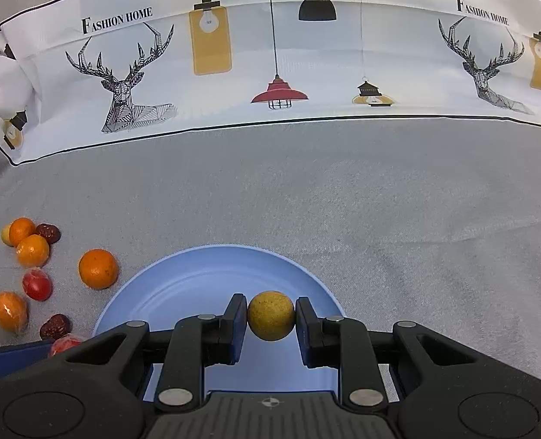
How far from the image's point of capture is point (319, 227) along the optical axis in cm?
30.2

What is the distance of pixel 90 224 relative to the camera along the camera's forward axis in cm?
32.8

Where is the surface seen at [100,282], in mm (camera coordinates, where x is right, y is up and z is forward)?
(-155, -56, 262)

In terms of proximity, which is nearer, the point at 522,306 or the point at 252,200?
the point at 522,306

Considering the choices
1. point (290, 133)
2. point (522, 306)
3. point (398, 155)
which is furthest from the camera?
point (290, 133)

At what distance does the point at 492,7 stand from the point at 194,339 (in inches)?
25.44

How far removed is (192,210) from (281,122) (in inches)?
6.98

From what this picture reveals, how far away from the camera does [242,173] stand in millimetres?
358

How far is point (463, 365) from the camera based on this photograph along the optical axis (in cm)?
6.2

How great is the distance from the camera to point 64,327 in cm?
23.5

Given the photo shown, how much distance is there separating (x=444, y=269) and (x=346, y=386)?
0.802ft

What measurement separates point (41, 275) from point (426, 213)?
0.40m

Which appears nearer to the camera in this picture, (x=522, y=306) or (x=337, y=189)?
(x=522, y=306)

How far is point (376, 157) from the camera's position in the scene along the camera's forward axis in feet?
1.18

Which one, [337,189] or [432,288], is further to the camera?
[337,189]

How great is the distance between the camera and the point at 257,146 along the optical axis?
388mm

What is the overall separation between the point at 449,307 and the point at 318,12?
44.2cm

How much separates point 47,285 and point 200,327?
0.27m

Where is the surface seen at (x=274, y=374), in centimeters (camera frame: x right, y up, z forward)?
(0.3, -11.3, 21.6)

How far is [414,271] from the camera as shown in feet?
0.86

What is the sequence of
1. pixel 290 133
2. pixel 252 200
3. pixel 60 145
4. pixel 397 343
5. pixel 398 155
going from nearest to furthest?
pixel 397 343
pixel 252 200
pixel 398 155
pixel 290 133
pixel 60 145

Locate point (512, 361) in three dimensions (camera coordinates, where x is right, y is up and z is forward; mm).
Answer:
(202, -117, 194)

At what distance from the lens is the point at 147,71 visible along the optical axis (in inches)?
18.39
